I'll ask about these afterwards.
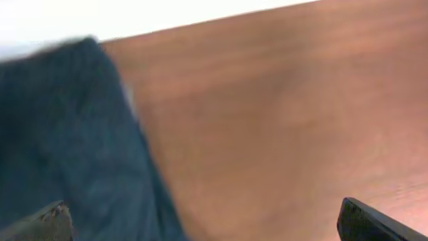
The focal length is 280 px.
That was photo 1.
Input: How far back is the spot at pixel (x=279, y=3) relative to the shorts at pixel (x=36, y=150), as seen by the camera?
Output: 211 mm
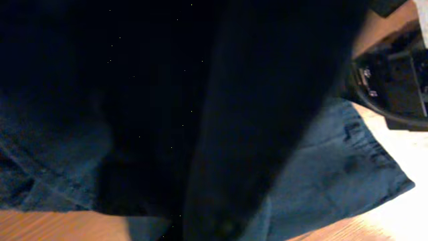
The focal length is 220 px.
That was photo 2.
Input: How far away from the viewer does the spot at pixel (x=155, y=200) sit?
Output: 222 mm
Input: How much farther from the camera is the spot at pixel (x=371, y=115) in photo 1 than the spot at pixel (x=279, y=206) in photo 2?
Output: 254 mm
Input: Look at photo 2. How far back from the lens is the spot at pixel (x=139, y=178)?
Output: 223 mm
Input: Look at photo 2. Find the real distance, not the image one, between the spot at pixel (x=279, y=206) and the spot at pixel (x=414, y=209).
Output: 174 mm
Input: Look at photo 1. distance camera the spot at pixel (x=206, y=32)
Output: 523 mm
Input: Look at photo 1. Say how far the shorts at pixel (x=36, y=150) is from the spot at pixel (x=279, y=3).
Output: 502 mm
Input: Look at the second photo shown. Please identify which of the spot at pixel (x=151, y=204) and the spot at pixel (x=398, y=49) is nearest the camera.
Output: The spot at pixel (x=398, y=49)
